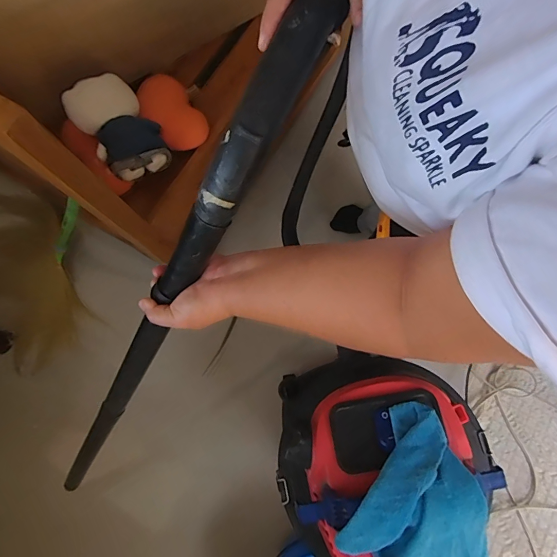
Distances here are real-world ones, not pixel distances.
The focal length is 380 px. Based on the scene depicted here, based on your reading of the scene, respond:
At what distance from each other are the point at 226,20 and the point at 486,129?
2.952ft

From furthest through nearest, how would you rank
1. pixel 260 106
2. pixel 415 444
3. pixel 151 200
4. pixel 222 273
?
pixel 151 200 → pixel 415 444 → pixel 222 273 → pixel 260 106

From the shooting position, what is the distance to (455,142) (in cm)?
18.7

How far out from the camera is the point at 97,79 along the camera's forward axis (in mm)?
749

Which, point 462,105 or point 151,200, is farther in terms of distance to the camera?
point 151,200

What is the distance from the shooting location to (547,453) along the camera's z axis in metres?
0.95

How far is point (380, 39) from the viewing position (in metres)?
0.22

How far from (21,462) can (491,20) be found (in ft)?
4.26

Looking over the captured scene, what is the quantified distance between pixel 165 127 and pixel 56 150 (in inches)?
13.88

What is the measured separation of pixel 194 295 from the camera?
35.4 centimetres

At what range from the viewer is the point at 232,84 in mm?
841

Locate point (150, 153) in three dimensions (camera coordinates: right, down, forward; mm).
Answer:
(-244, -241, 747)

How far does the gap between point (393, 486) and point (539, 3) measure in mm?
455

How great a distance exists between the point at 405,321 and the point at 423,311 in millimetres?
16

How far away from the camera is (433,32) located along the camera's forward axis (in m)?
0.18

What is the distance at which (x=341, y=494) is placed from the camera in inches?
19.24

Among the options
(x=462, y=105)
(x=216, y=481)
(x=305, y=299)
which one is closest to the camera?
(x=462, y=105)

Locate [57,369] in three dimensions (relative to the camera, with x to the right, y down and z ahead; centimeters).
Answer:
(-63.7, 26.0, 115.0)

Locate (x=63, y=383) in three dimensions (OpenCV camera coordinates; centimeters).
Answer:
(-62.1, 30.2, 115.1)

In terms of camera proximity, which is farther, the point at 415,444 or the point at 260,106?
the point at 415,444

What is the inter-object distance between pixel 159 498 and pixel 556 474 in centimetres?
105.7

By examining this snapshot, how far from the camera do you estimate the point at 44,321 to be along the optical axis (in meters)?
1.14
